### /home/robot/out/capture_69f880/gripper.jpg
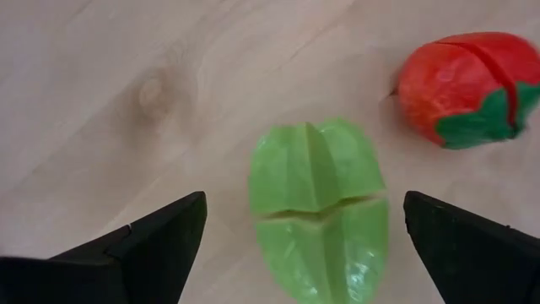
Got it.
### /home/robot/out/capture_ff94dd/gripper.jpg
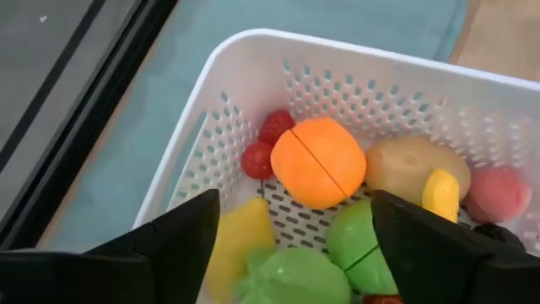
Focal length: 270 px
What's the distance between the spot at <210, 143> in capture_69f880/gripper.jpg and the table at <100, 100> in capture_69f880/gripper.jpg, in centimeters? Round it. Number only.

6

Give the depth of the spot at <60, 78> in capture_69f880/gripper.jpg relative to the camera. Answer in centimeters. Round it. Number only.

14

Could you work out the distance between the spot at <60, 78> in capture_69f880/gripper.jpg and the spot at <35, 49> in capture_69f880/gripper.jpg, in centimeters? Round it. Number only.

2

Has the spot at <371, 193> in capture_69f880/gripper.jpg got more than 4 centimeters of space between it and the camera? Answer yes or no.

yes

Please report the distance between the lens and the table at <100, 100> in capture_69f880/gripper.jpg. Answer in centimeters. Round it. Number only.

14

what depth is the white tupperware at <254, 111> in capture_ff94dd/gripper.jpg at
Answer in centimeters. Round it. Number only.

18

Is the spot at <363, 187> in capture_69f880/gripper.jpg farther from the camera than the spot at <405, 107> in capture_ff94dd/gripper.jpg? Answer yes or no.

no

